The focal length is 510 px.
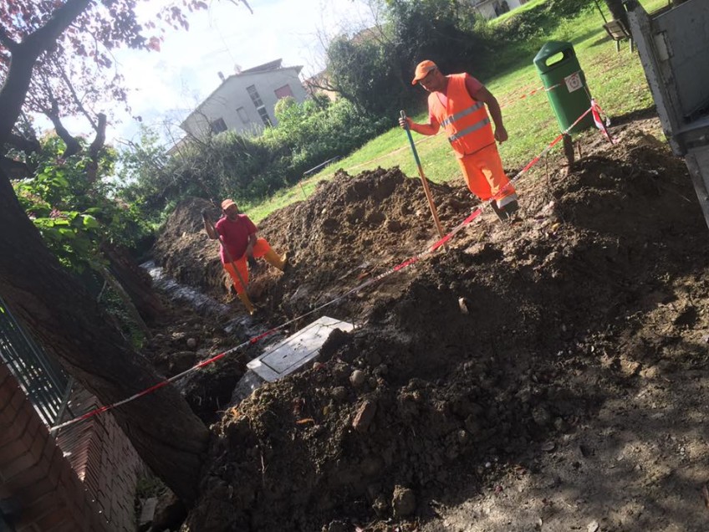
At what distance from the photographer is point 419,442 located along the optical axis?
11.4 ft

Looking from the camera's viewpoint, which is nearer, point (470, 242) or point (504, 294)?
point (504, 294)

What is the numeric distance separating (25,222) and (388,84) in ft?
75.7

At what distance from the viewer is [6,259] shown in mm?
3144

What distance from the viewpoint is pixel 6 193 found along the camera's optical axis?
333 cm

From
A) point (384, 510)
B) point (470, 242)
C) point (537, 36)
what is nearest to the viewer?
point (384, 510)

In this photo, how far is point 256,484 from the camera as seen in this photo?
363cm

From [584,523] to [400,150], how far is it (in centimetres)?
1387

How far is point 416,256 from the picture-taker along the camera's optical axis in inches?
226

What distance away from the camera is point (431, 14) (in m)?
24.0

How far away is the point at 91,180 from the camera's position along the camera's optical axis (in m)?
11.2

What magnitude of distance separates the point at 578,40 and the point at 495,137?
17.3 meters

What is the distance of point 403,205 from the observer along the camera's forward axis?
734cm

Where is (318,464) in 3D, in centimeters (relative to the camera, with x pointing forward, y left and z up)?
(354, 25, -138)

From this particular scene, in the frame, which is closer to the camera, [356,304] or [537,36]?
[356,304]

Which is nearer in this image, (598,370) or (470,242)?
(598,370)

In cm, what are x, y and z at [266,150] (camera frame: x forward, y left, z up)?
(2602, 450, 586)

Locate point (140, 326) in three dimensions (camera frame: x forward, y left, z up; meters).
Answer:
(7.70, 3.22, -0.91)

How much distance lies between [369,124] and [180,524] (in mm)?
21679

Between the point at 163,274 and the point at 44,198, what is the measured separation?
810 cm

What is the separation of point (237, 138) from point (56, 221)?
2258 centimetres

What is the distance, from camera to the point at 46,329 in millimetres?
3297

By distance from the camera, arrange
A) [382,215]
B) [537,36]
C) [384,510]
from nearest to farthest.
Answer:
[384,510] → [382,215] → [537,36]
